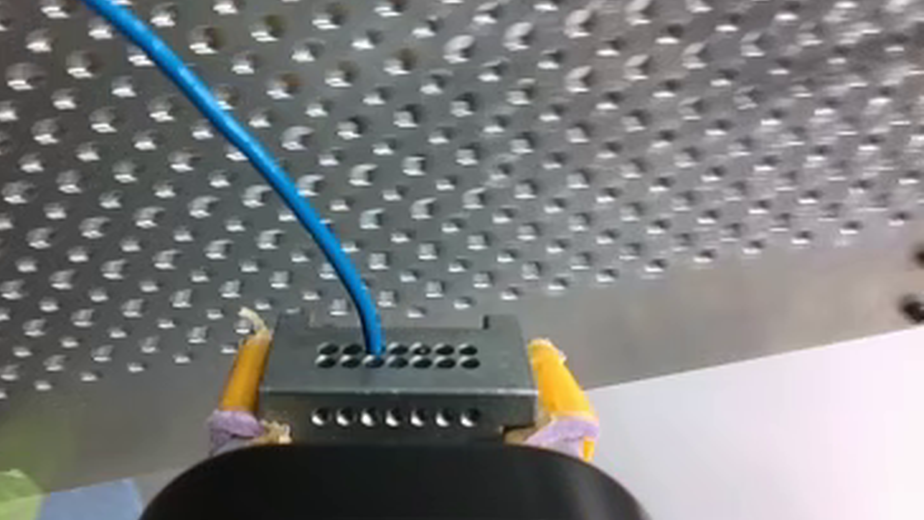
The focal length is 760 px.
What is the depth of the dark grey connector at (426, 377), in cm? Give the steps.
Real span ~ 4.0 cm
Endpoints: (262, 377), (531, 377)
Span in the image = 531 - 262 = 269 px
Distance from the camera = focal length * real span / span in the image = 760 * 4.0 / 269 = 11.3 cm
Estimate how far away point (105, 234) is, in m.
0.28
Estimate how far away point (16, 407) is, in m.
0.33
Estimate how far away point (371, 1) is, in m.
0.24
